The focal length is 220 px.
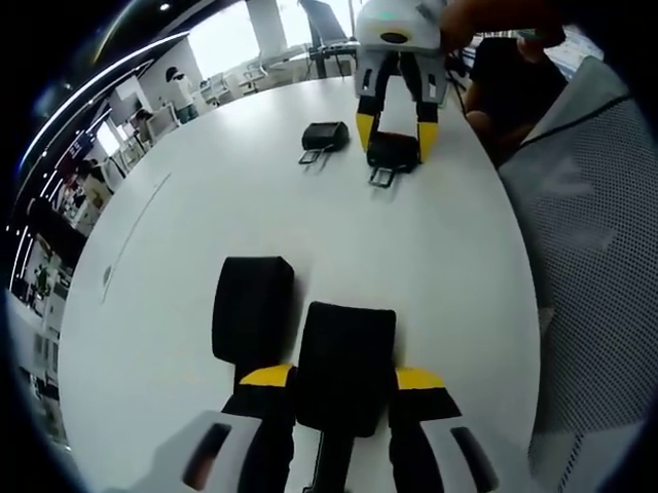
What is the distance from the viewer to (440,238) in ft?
0.532

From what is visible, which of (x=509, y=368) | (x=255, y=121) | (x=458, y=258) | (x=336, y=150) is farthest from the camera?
(x=255, y=121)

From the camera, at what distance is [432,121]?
17.4 centimetres

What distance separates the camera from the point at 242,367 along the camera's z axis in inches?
4.62

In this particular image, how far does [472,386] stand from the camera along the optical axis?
107mm

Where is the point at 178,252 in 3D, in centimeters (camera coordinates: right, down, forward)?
(-18.2, -1.2, 19.8)

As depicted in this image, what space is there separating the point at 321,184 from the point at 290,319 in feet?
0.445

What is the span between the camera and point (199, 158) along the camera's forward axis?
1.005 ft

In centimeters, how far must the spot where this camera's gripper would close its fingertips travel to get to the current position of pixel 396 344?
3.7

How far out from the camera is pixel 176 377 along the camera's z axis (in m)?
0.131

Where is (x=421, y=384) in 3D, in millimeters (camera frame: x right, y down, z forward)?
(35, 53, 79)

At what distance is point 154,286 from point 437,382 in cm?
27.4

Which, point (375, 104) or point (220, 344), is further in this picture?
point (375, 104)

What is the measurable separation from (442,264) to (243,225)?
183 millimetres

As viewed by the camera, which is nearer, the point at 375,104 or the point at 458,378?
the point at 458,378

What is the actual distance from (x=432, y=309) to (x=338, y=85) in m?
0.533

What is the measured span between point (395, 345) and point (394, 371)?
34 mm

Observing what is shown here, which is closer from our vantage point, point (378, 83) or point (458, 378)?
point (458, 378)

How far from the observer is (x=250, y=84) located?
2.465m

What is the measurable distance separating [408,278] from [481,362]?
0.268 feet

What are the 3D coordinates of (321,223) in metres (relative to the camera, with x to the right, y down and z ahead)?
(-0.015, -0.034, 0.184)

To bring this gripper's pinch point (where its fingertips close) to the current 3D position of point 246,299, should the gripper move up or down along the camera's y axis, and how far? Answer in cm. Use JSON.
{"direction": "up", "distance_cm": 3.5}

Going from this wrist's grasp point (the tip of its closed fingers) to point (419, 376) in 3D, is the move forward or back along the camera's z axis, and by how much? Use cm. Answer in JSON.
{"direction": "back", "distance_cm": 3.0}

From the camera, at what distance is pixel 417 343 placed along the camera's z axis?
0.420ft

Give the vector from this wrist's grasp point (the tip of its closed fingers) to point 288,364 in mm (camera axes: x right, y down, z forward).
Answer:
(-38, 10, 17)

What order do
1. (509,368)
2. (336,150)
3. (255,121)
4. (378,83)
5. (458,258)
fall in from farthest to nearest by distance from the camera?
(255,121)
(336,150)
(378,83)
(458,258)
(509,368)

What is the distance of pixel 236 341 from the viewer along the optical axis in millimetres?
119
